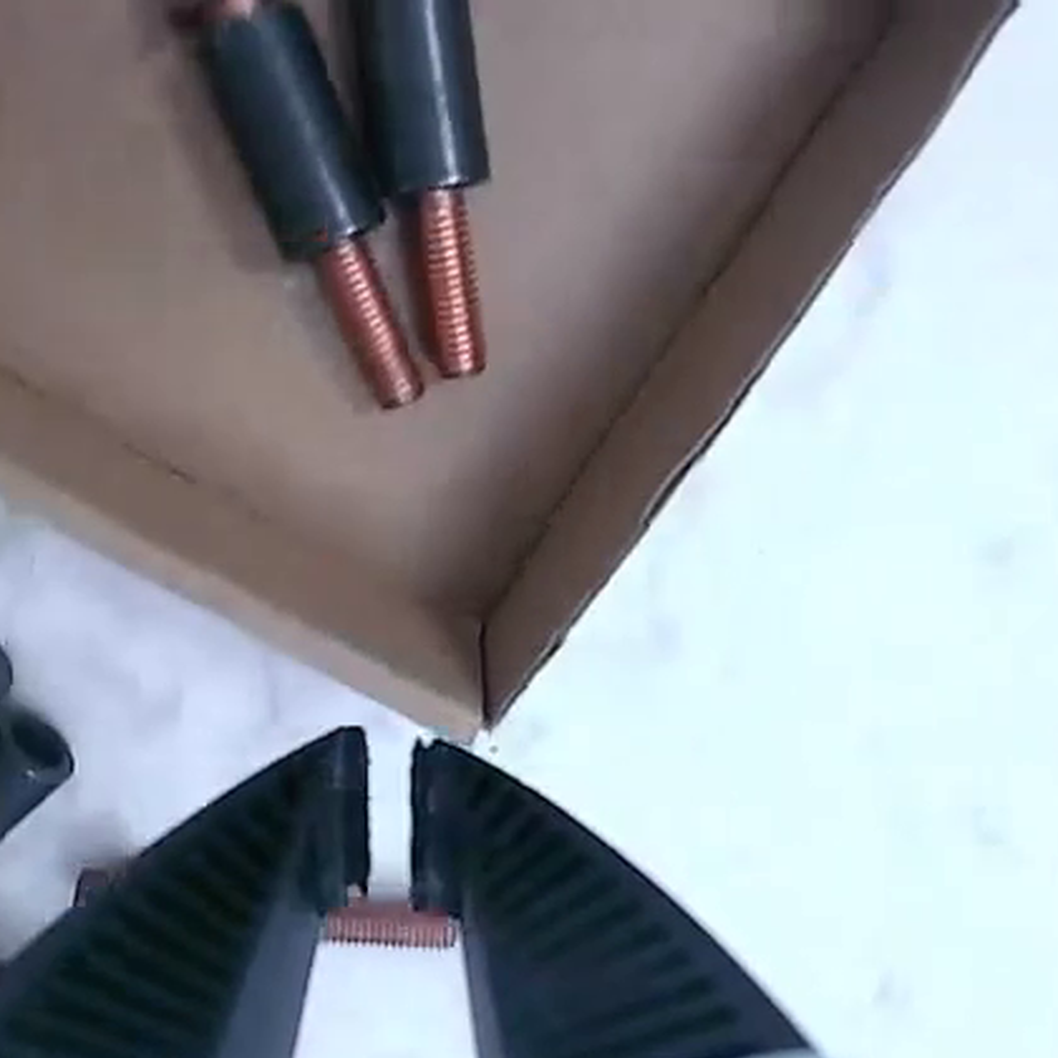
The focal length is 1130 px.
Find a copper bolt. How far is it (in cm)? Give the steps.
Pixel: (348, 278)
Edge pixels: (335, 245), (400, 404)
Span in pixels = √((400 - 335)² + (404 - 245)²) = 172 px
Actual span ≈ 2.7 cm
Depth = focal length × actual span / span in pixels = 1130 × 2.7 / 172 = 17.7 cm
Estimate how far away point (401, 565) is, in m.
0.205
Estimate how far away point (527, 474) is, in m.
0.200
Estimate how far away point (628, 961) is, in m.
0.094
